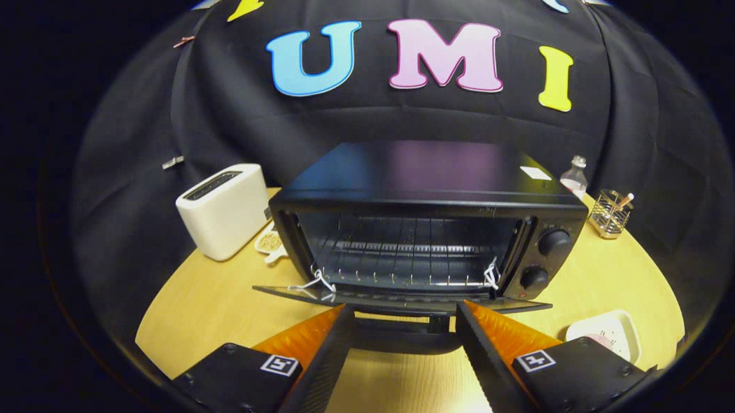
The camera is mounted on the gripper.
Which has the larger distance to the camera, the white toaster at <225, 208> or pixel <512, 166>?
the white toaster at <225, 208>
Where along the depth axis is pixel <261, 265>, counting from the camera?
roughly 41.4 cm
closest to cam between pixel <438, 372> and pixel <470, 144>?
pixel <438, 372>
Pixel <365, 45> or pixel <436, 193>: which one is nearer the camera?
pixel <436, 193>
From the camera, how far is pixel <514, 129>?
roughly 62.2 cm
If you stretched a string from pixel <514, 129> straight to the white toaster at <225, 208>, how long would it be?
roughly 86.9 cm
